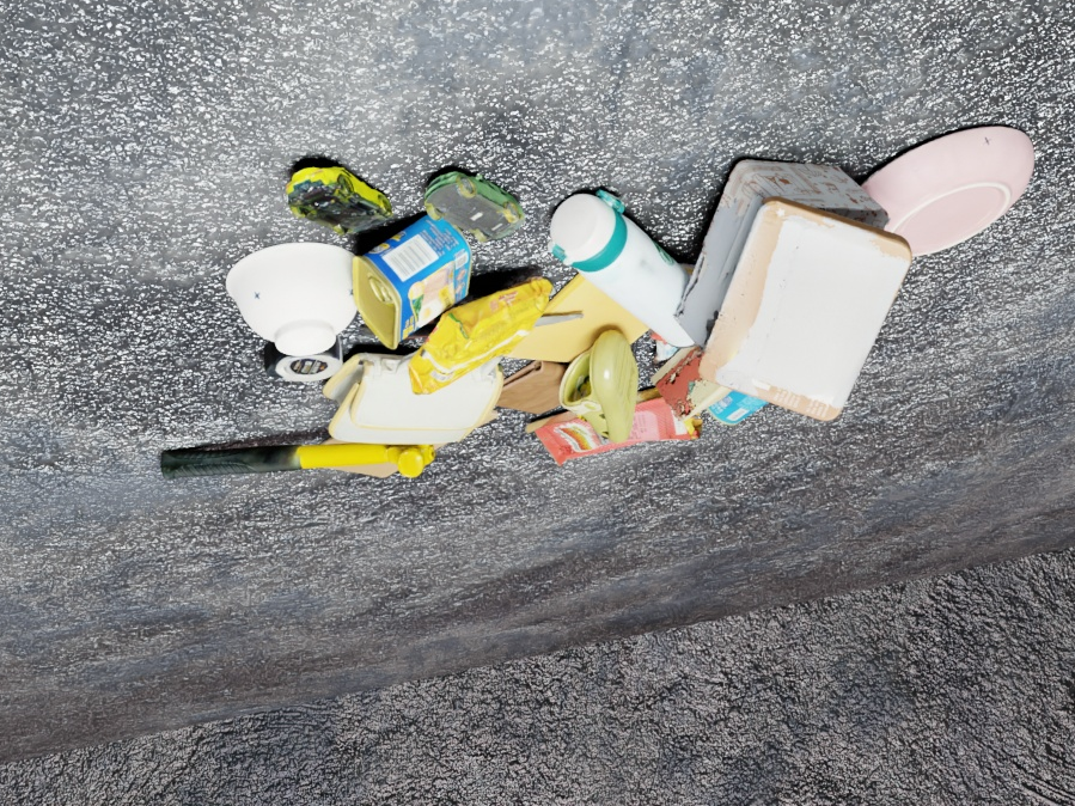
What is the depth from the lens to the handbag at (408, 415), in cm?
111.5
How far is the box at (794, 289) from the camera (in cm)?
94.5
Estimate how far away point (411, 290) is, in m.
0.89
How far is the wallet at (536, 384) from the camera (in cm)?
127.5
